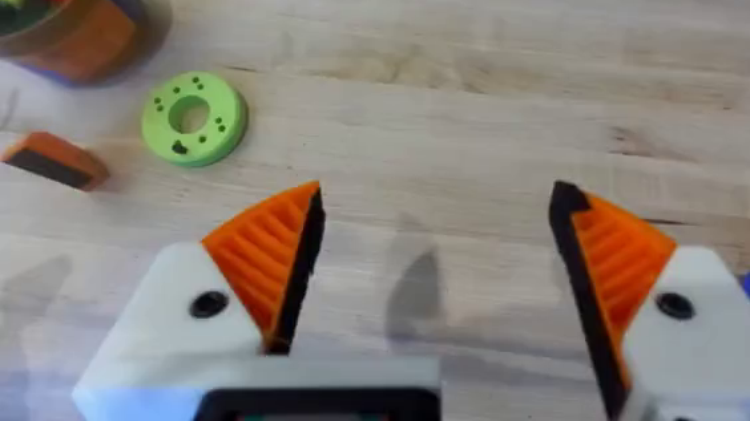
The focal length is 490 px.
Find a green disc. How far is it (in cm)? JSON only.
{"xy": [200, 148], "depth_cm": 42.7}
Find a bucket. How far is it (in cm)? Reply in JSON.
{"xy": [77, 44], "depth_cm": 41.0}
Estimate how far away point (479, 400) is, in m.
0.38
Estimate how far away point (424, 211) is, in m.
0.42
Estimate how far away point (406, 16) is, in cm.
48.3
